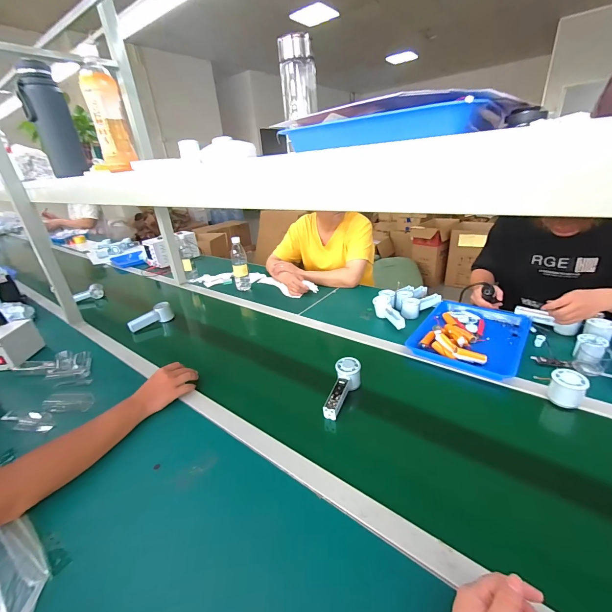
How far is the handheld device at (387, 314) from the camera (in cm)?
95.9
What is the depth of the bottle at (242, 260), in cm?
128.4
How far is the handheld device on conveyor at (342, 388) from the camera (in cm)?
68.1
